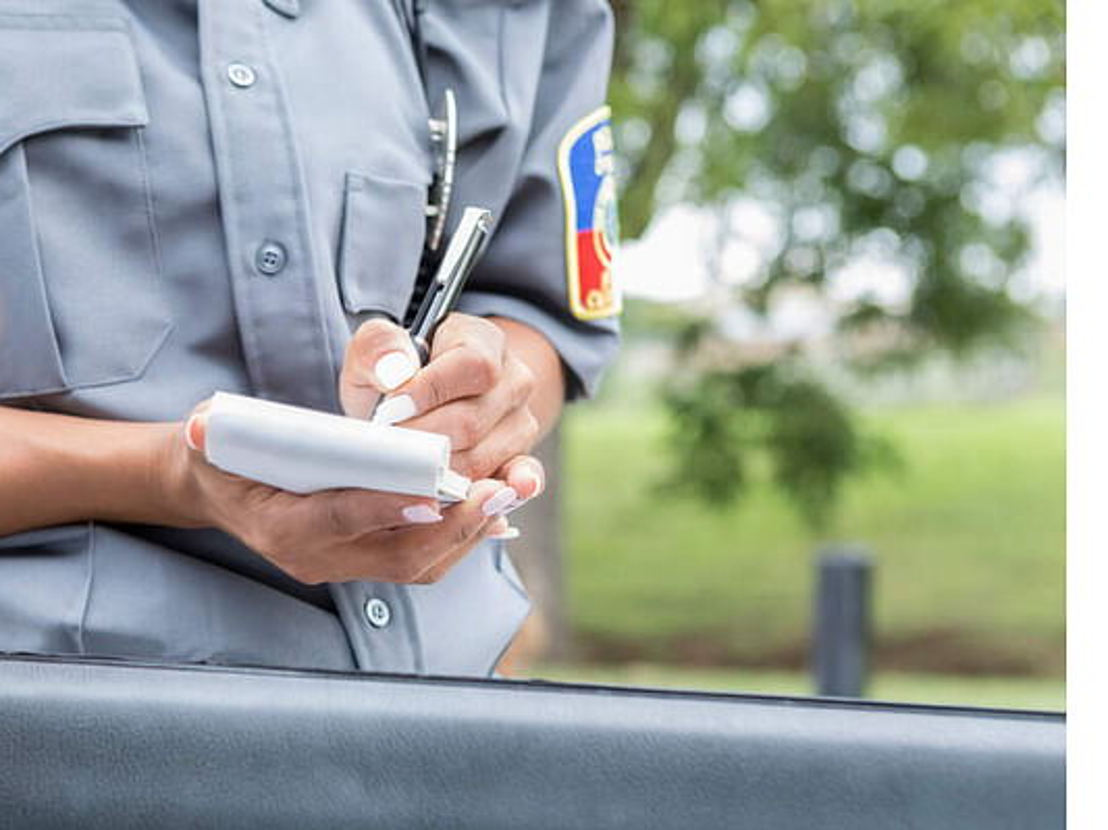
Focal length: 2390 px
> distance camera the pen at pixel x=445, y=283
Around 98.4 centimetres
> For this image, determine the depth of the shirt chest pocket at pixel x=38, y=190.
Around 96.0 centimetres
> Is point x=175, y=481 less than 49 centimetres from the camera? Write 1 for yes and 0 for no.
0
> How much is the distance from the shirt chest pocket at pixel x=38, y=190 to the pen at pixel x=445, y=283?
Around 17.0 centimetres
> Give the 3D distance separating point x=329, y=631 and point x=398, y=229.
Around 17.0 centimetres
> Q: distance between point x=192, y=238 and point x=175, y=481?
Around 10.4 centimetres
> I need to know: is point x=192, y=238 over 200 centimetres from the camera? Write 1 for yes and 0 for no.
0
